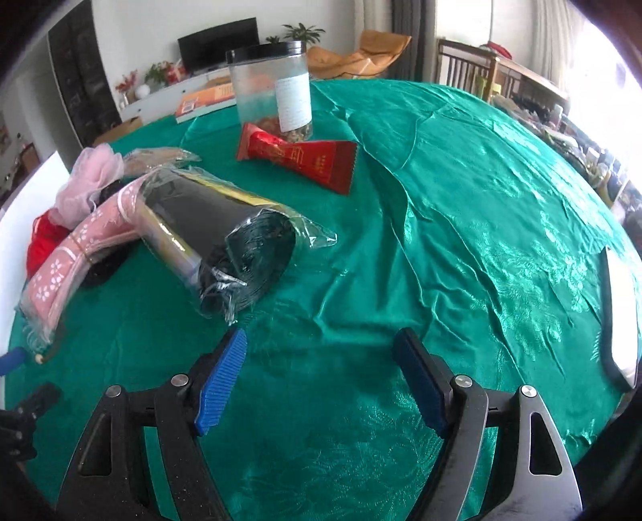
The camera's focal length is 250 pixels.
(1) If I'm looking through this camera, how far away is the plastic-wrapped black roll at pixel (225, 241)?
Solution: 3.9 in.
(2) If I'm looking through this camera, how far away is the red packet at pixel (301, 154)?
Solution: 7.3 in.
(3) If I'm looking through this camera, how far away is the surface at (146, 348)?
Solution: 4.7 in.
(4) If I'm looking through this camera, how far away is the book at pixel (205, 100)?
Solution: 14.7 in.
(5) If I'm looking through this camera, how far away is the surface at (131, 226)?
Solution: 6.1 in.
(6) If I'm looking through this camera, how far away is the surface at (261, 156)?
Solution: 8.2 in.
